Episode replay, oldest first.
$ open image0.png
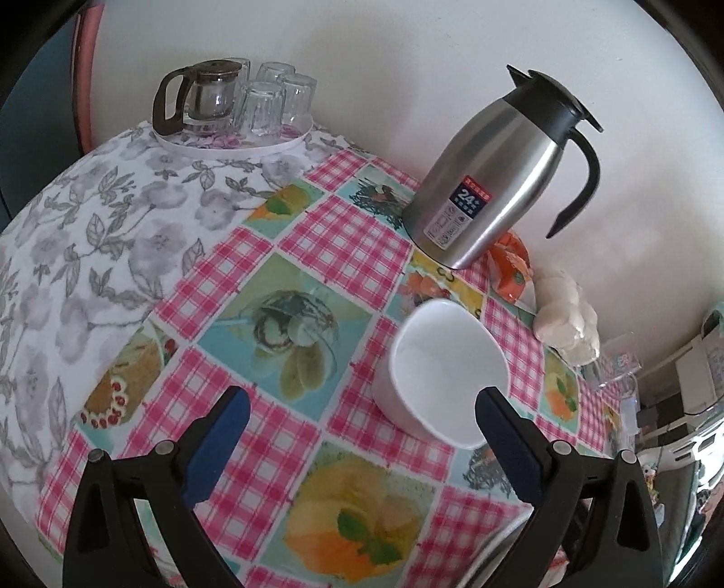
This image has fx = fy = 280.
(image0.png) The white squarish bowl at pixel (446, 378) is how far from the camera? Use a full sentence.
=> The picture puts the white squarish bowl at pixel (446, 378) at a depth of 256mm.
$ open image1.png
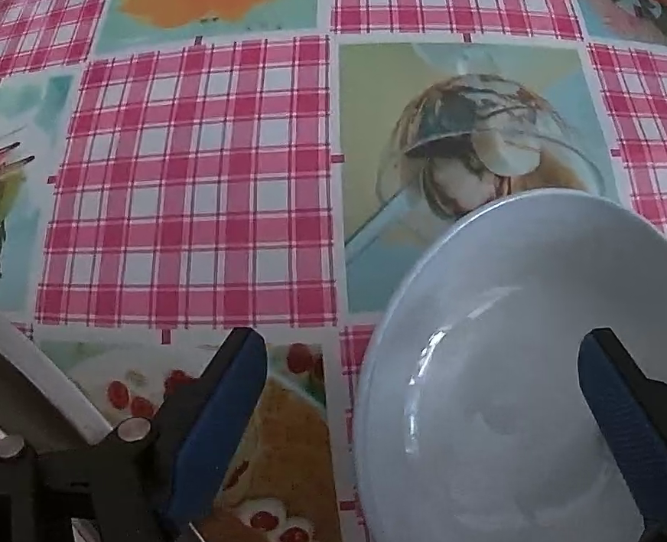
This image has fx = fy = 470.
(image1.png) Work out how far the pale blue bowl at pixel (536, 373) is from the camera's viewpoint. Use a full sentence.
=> From where the picture was taken, the pale blue bowl at pixel (536, 373) is about 131mm away.
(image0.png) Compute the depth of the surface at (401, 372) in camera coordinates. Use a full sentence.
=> In camera coordinates, the surface at (401, 372) has a depth of 247mm.
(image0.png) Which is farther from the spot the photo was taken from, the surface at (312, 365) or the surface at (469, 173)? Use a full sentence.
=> Of the pair the surface at (312, 365) and the surface at (469, 173), the one farther out is the surface at (469, 173).
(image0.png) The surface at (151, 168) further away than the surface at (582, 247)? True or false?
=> false
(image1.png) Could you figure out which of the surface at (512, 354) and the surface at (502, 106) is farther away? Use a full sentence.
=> Between the surface at (512, 354) and the surface at (502, 106), the greater distance from the camera belongs to the surface at (502, 106).
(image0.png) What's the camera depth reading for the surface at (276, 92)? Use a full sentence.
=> The distance from the camera to the surface at (276, 92) is 270mm.
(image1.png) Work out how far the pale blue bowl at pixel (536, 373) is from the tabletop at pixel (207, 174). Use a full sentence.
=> The distance from the pale blue bowl at pixel (536, 373) to the tabletop at pixel (207, 174) is 137mm.
